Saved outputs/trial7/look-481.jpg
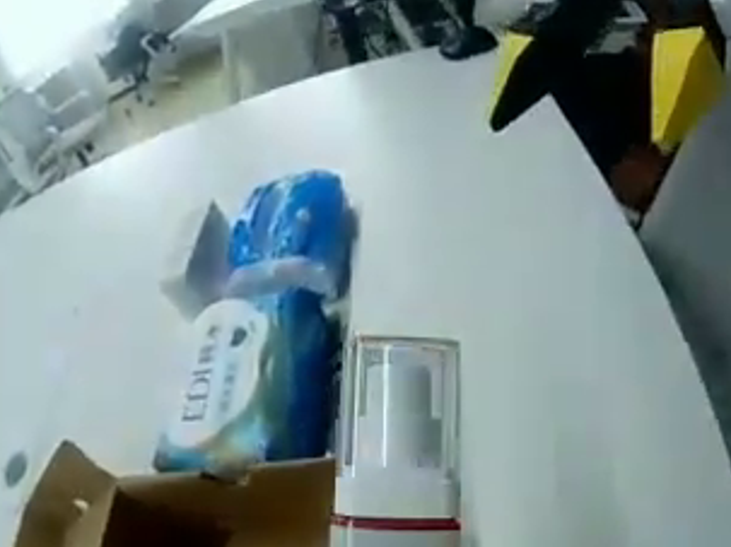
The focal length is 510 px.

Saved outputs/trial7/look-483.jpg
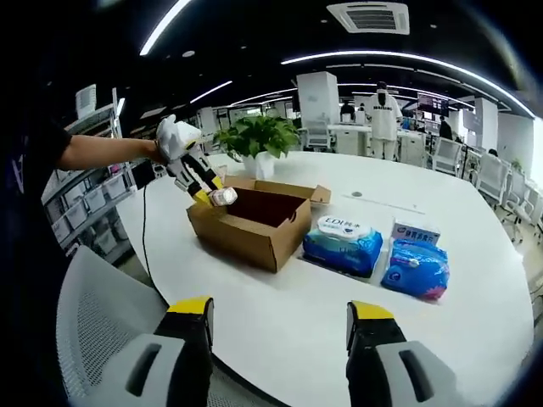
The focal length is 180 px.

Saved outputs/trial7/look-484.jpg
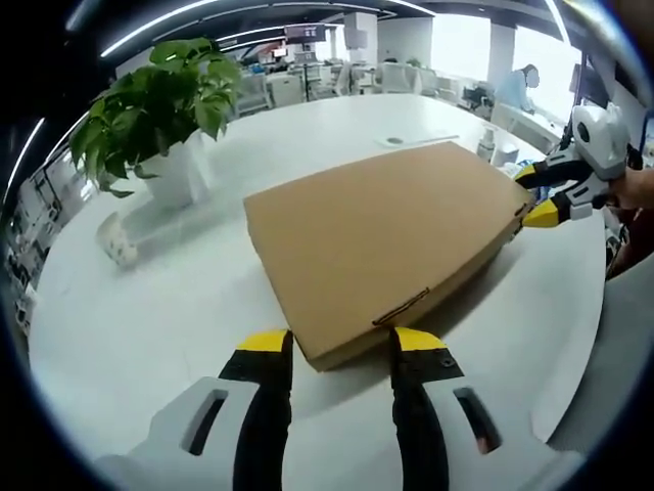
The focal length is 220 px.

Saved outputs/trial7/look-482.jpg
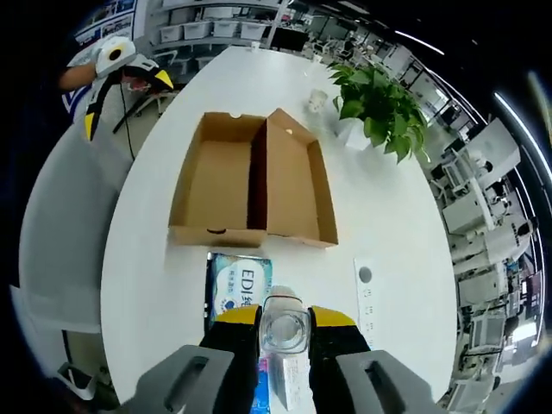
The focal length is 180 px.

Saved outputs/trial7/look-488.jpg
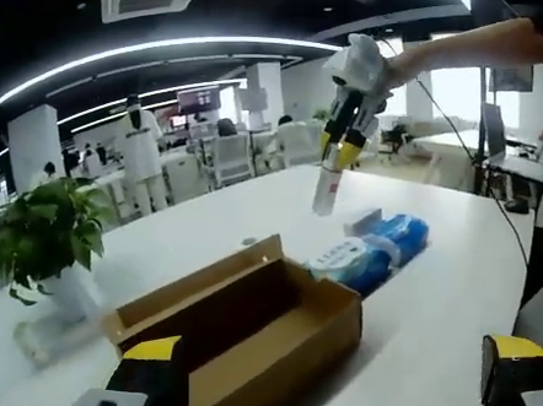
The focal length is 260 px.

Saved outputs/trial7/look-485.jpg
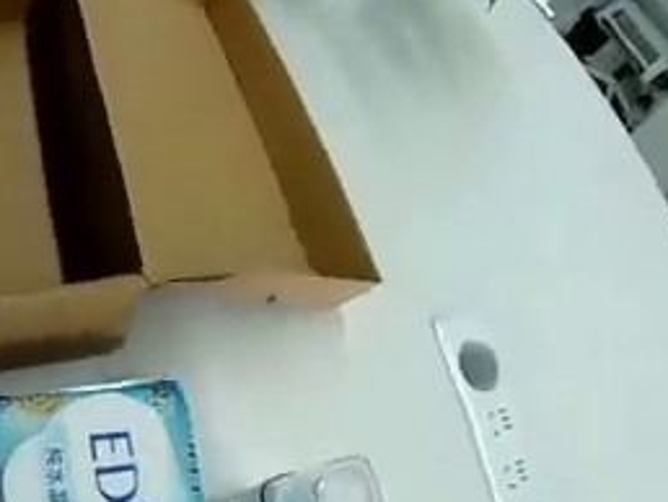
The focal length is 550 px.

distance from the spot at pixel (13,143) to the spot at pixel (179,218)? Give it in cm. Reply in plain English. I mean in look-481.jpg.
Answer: roughly 284.0 cm
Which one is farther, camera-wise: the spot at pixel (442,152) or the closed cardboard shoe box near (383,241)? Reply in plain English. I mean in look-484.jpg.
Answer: That's the spot at pixel (442,152).
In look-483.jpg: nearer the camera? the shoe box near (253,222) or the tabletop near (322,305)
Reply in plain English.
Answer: It's the tabletop.
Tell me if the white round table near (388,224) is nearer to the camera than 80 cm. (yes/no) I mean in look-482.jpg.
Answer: yes
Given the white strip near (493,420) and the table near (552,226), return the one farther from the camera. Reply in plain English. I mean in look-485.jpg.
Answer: The farther one is the table.
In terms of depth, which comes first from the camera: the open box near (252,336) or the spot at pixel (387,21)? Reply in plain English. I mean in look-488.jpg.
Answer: The open box near (252,336) is the nearer one.
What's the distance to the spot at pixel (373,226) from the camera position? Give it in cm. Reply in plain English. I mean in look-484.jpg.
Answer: 15.3 cm from the camera.
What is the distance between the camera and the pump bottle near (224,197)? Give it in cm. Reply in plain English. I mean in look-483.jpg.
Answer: 32.0 cm from the camera.
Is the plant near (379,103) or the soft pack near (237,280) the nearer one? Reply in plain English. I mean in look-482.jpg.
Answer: I'd say the soft pack.
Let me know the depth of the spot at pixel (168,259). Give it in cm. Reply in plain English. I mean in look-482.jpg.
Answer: Close to 28.6 cm.
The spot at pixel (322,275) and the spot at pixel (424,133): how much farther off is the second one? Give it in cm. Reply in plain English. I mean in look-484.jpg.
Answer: It's 39.9 cm farther away.
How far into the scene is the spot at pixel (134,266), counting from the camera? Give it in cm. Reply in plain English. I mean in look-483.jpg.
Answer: That's 156.4 cm.
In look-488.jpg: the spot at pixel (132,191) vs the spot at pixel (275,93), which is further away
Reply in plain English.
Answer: The spot at pixel (275,93) is more distant.
